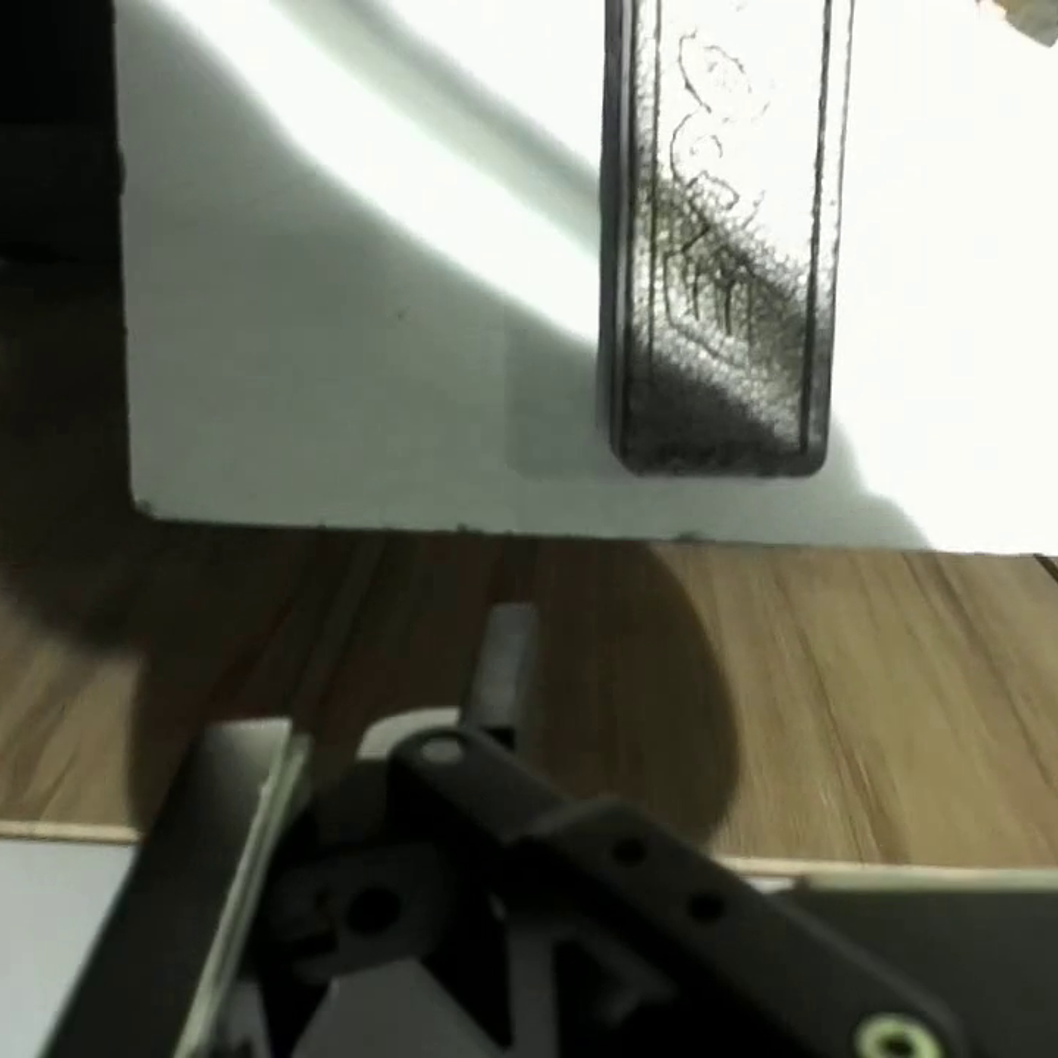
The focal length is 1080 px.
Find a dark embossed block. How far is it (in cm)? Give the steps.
Pixel: (720, 250)
Edges: (601, 233), (839, 240)
Size in pixels = √((839 - 601)² + (240 - 233)²) = 238 px
True size ≈ 5.8 cm
Distance from the camera = focal length · true size / size in pixels = 1080 · 5.8 / 238 = 26.3 cm
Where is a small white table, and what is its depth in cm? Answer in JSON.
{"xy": [324, 382], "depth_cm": 27.8}
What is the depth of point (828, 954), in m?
0.076
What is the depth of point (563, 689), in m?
0.519
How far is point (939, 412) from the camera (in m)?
0.279
